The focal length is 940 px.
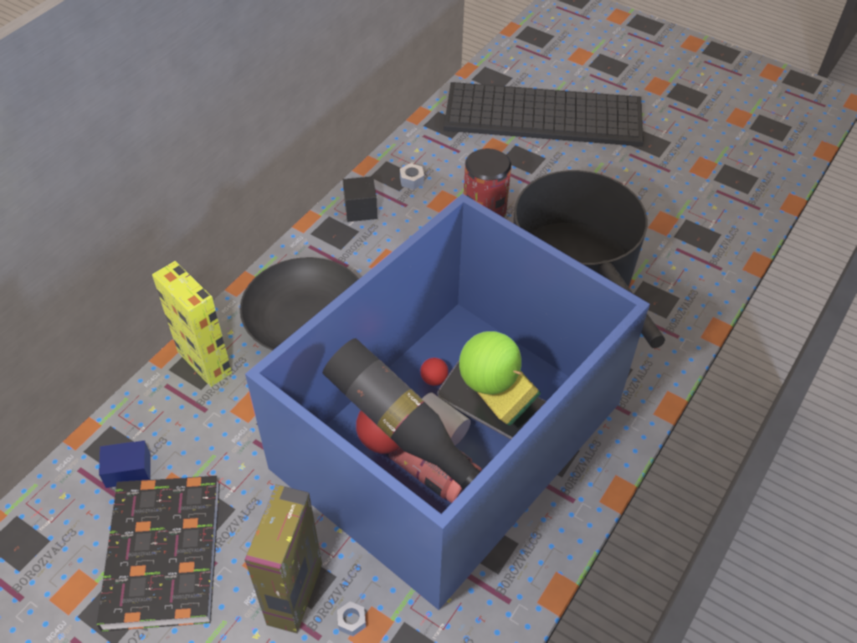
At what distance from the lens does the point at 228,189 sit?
1743 mm

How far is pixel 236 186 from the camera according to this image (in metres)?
1.76

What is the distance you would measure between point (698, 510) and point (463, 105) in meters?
1.16

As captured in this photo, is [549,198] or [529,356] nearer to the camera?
[529,356]

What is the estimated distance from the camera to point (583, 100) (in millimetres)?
1732

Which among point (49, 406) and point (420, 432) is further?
point (49, 406)

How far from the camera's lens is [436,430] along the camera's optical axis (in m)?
1.10

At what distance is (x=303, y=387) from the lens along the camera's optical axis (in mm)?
1191

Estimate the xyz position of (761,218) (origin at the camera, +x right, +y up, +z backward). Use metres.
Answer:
(0.557, 0.172, -1.566)

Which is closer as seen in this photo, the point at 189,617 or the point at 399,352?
the point at 189,617

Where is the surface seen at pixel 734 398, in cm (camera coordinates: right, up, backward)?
(80.0, -20.0, -244.6)

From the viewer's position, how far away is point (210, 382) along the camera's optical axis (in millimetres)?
1333

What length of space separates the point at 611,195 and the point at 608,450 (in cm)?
42.3

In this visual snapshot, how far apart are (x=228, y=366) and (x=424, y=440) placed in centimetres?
38.3

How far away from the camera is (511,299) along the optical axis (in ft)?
4.38

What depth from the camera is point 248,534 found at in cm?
119.9

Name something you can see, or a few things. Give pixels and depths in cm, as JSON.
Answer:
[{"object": "box", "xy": [192, 322], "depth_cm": 122.7}, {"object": "bottle", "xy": [397, 409], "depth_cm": 109.8}]

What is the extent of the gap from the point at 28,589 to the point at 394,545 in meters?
0.46
